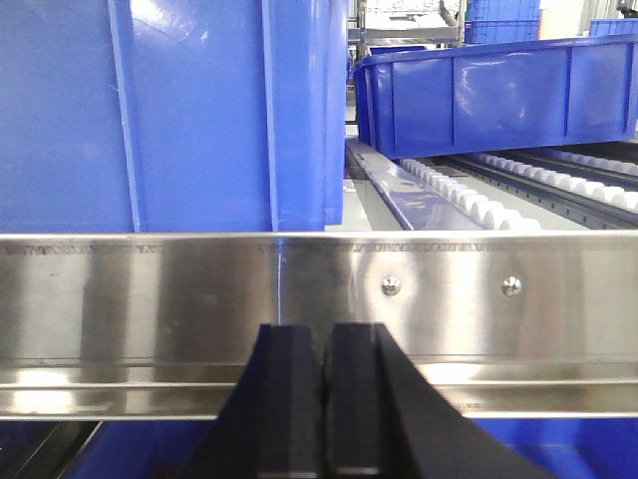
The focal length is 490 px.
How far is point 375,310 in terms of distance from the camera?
24.2cm

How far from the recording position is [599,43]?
0.806m

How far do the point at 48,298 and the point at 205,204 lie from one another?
86 millimetres

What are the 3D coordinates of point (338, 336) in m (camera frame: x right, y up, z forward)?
(0.004, -0.024, 0.104)

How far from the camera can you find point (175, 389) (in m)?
0.255

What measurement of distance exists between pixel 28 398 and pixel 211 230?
0.422 feet

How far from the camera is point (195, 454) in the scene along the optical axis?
73 mm

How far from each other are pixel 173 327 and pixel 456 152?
0.718 meters

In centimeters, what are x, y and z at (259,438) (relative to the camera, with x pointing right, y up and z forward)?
(-0.9, -3.3, 7.5)

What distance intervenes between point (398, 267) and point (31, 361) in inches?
7.36

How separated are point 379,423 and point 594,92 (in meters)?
0.919

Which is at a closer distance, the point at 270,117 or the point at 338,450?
the point at 338,450

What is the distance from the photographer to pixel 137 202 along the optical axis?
0.242m

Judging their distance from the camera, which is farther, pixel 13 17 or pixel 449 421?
pixel 13 17

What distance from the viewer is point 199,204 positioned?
25.0 cm

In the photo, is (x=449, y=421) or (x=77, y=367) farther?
(x=77, y=367)

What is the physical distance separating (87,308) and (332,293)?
0.389 feet

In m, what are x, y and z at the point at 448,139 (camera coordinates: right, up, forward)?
(0.225, 0.145, 0.857)

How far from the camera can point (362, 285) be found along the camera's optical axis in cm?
23.8

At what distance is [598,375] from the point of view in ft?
0.843

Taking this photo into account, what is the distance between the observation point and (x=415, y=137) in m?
0.855
